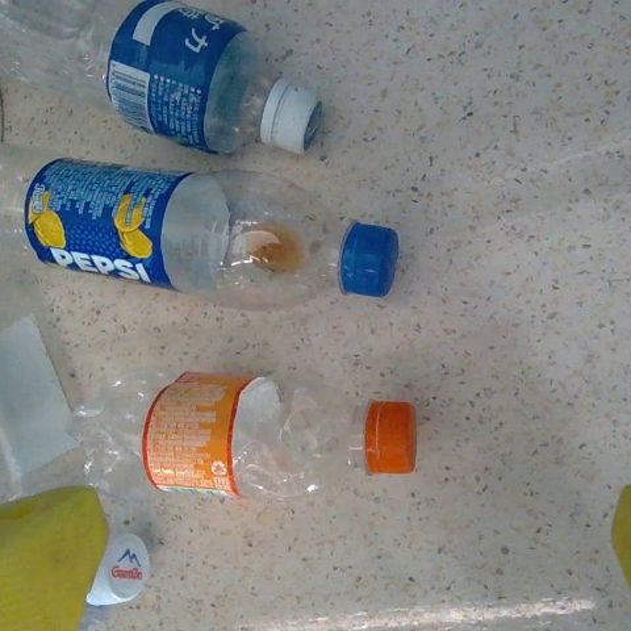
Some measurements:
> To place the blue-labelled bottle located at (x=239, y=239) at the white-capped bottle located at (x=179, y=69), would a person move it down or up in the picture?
up
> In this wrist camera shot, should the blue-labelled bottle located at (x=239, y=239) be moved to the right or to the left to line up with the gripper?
right
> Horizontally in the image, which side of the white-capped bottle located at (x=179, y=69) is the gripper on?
right
